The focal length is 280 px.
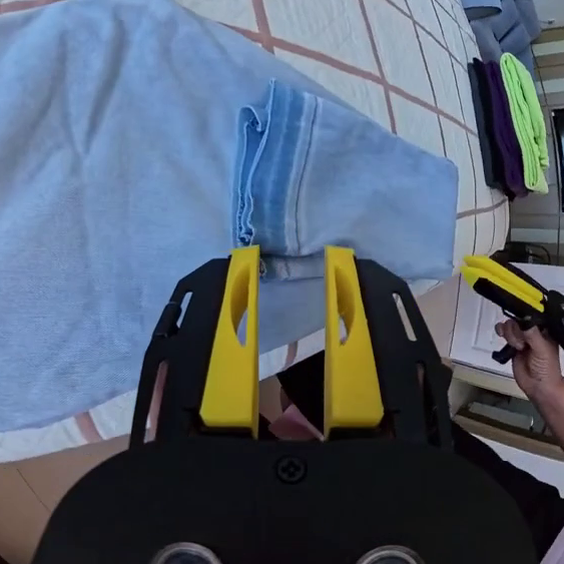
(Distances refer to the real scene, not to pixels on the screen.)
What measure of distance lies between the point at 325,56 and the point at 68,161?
254 mm

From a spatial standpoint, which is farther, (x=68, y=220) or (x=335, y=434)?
(x=68, y=220)

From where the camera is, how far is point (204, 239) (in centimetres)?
18.7

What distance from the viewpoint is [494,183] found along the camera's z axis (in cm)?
58.8

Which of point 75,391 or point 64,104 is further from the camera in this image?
point 75,391

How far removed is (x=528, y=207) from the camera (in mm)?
2614

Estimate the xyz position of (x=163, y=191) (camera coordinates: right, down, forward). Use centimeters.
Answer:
(-7.6, -5.7, 16.5)

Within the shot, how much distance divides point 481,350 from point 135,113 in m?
2.646

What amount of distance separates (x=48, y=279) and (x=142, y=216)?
2.75 inches

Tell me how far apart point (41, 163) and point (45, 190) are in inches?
0.64

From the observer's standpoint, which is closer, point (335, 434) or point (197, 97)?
point (335, 434)

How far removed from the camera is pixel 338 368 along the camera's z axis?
0.250 ft

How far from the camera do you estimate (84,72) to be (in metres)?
0.117

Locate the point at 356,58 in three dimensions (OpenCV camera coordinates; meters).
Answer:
(0.088, -0.255, 0.254)

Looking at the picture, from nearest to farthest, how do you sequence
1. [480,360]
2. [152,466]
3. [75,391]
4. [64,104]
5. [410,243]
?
1. [152,466]
2. [64,104]
3. [75,391]
4. [410,243]
5. [480,360]

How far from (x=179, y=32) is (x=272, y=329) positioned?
9.55 inches

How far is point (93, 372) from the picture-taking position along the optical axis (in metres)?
0.156

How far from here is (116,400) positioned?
0.171 m

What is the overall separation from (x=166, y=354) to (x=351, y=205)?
188 millimetres

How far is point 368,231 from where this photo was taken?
0.237 metres

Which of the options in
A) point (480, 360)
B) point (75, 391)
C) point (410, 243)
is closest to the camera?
point (75, 391)

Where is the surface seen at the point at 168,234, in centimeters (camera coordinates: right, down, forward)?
(-7.3, -2.9, 17.2)

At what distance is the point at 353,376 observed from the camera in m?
0.074
